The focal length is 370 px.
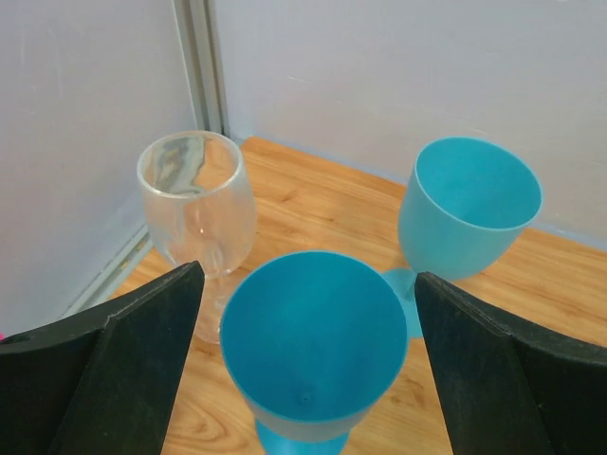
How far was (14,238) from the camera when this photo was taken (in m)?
0.30

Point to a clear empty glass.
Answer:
[194,204]

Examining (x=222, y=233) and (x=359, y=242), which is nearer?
(x=222, y=233)

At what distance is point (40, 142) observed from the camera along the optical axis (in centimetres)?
29.6

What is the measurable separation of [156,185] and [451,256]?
18.6 cm

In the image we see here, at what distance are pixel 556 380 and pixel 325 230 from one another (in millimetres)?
352

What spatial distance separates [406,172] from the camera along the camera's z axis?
458 mm

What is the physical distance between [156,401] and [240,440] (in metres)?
0.20

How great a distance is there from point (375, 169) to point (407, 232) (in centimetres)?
22.8

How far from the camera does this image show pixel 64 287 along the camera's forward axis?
0.37 meters

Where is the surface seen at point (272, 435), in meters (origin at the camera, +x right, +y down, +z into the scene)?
(-0.028, 0.156, 0.281)

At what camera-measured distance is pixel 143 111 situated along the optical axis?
39.2 centimetres

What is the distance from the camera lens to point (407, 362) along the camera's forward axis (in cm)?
32.6

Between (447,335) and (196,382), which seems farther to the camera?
(196,382)

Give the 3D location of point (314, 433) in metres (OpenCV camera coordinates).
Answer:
(0.002, 0.085, 0.153)

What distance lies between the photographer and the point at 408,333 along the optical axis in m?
0.16

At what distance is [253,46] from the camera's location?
1.374 ft
